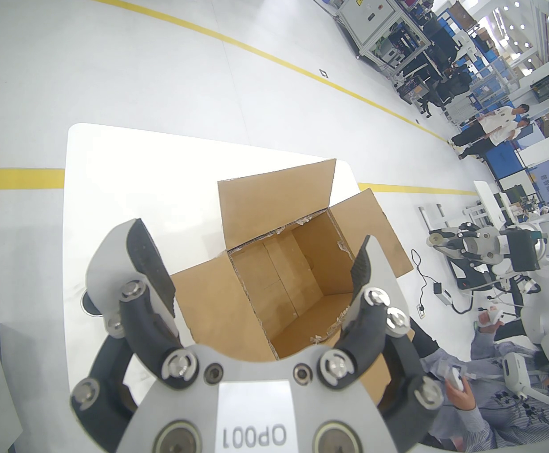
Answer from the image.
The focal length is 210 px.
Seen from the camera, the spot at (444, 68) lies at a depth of 4.5m.
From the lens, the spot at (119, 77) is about 1.2m away.
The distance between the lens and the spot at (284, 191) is 0.4m.
